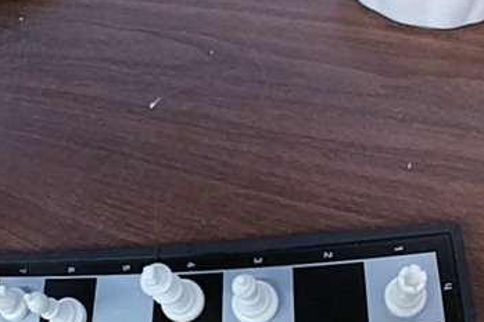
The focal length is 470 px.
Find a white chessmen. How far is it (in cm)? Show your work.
Position in the image: (180, 296)
Edge pixels: (159, 303), (184, 279)
Size in pixels = √((184 − 159)² + (303 − 279)²) = 35 px
True size ≈ 1.4 cm
Depth = focal length × true size ÷ size in pixels = 470 × 1.4 ÷ 35 = 18.8 cm
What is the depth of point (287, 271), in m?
0.205
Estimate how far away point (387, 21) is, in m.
0.283
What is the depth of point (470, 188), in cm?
21.8
